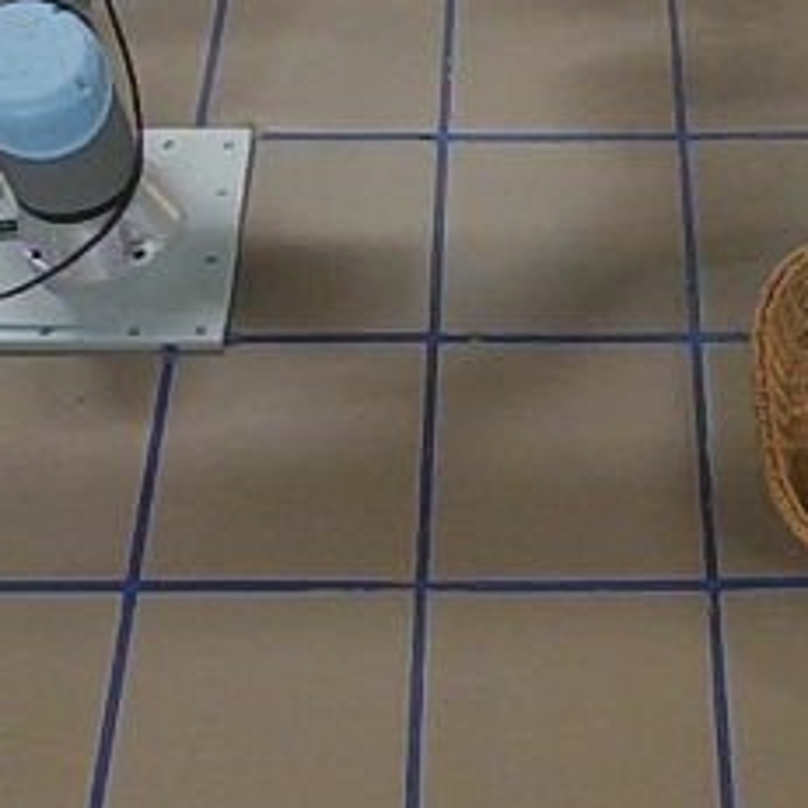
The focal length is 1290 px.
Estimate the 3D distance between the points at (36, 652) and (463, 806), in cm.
36.6
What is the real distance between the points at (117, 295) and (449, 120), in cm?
37.0
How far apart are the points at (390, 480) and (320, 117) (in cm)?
42.0
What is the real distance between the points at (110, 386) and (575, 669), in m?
0.49
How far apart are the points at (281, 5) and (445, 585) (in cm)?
69.5
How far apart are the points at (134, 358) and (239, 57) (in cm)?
36.8
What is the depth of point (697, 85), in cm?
133.4
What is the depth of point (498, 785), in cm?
98.4
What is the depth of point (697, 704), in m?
1.01
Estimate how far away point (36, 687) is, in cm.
102.3
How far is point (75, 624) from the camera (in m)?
1.05
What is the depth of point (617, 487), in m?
1.11
